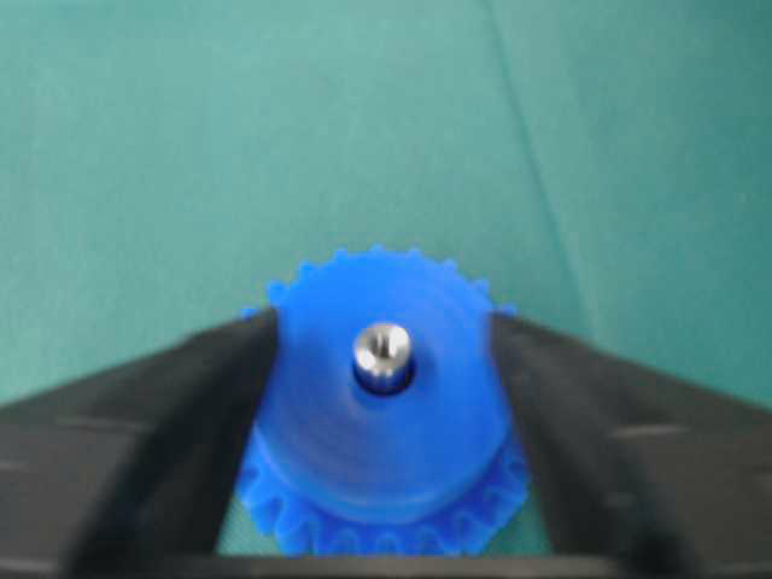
What width must the gripper clear to close on the hub near <382, 349>?
=> About 0.5 in.
What is the distance between the camera and the gear near <380, 458>?
=> About 6.4 in.
what depth is the hub near <382, 349> at
=> About 6.6 in.
